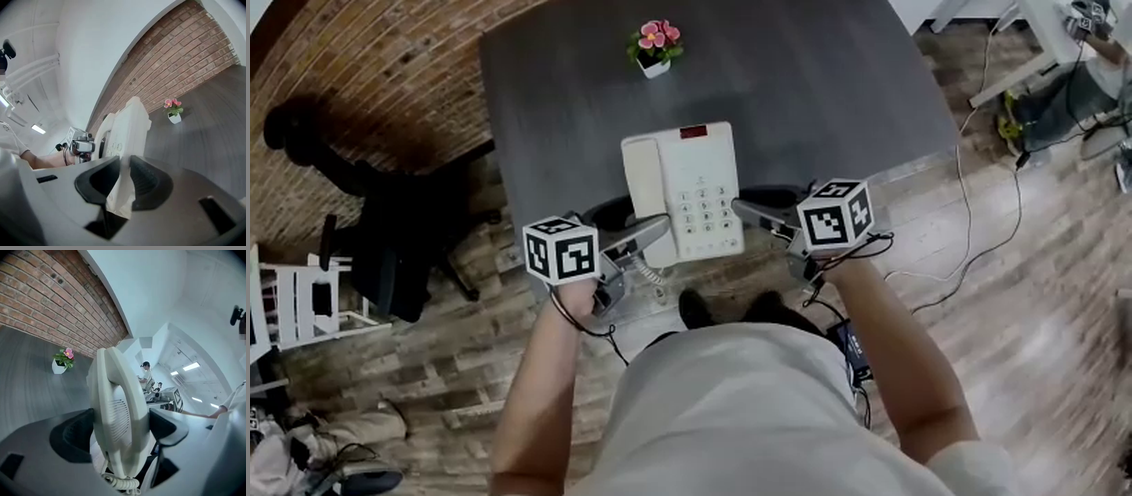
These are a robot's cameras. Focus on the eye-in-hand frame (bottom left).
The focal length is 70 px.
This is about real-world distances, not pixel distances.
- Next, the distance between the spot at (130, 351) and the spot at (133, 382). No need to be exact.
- 123 cm
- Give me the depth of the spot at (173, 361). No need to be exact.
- 363 cm
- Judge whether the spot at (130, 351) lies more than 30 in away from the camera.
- yes
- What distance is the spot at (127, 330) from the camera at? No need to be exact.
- 106 cm
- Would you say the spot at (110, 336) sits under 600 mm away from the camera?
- no
